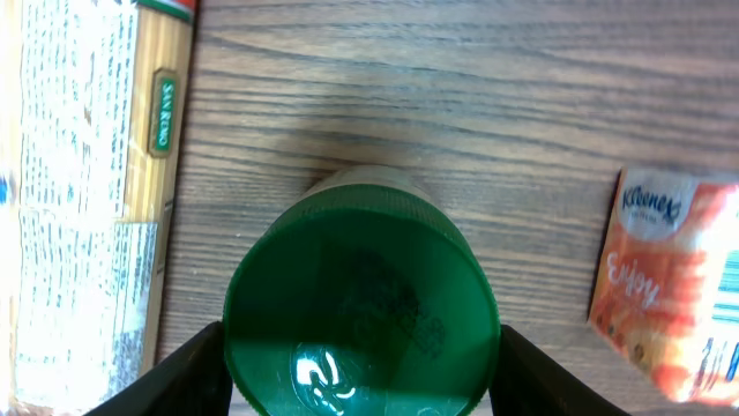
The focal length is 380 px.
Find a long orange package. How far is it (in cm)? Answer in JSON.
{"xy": [665, 298], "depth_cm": 12.8}
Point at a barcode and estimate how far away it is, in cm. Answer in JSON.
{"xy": [728, 296], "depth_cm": 11.6}
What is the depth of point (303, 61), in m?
0.155
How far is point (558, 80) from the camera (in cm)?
15.5
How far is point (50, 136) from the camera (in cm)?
12.9
